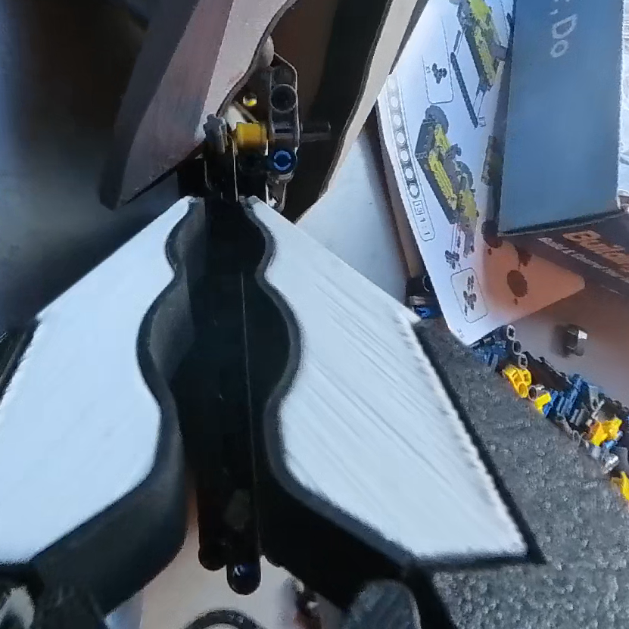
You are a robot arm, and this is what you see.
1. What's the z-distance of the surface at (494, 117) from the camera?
320 mm
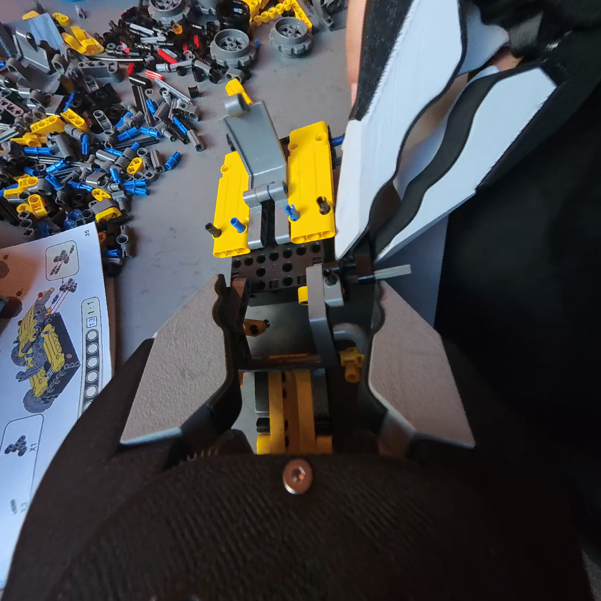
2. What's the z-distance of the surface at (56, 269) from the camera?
160 mm
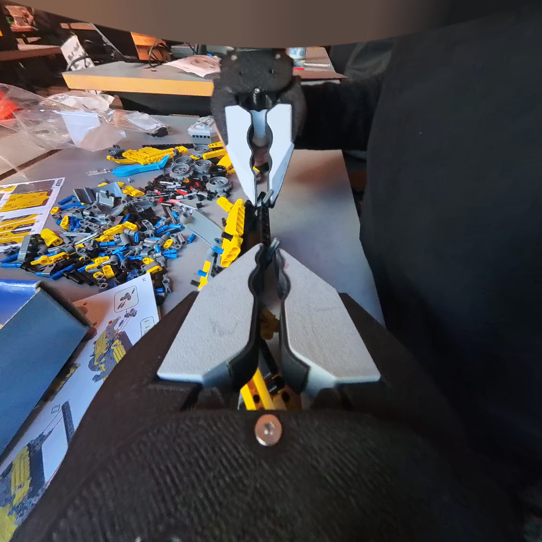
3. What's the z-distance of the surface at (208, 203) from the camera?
342 mm
